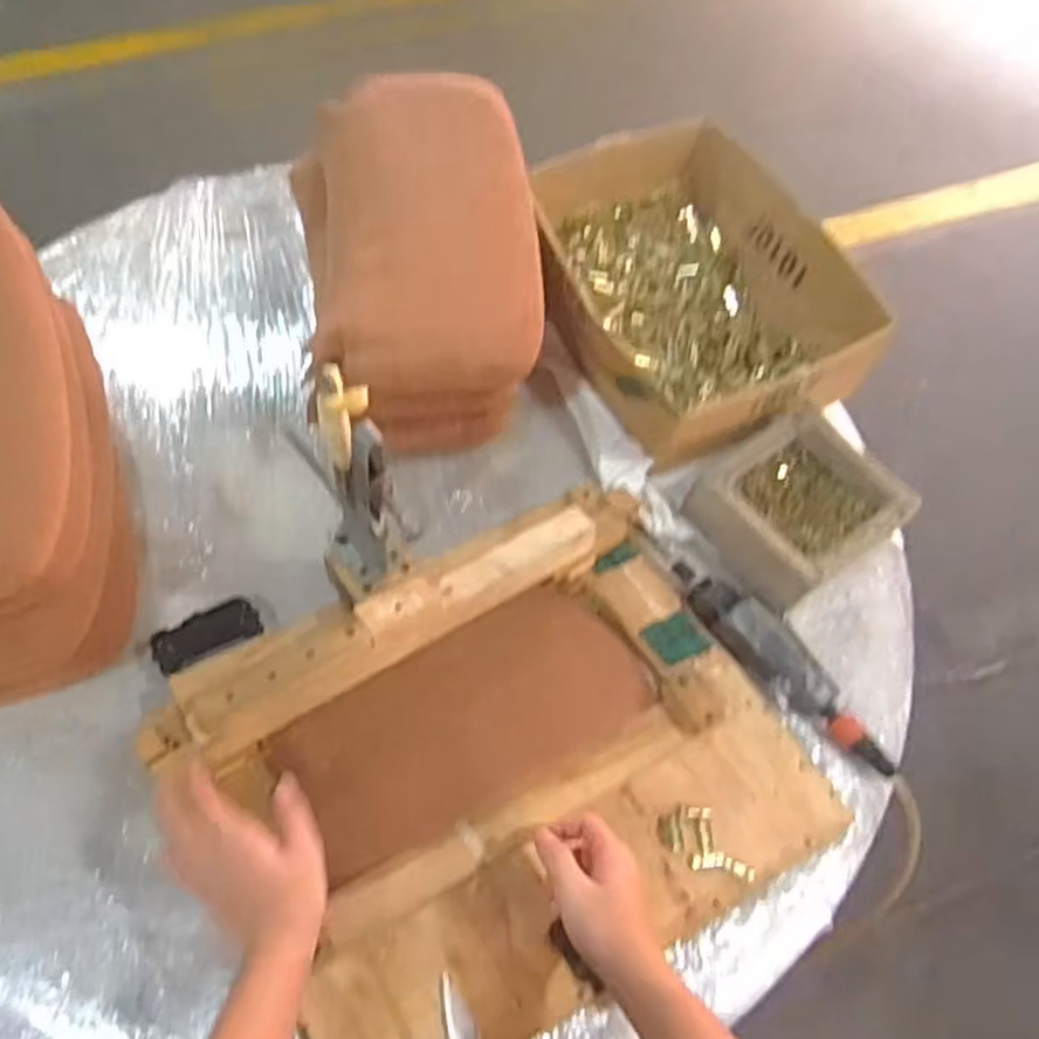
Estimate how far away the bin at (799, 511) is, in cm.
89.7
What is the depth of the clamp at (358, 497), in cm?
70.3
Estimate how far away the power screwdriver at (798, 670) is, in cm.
85.7
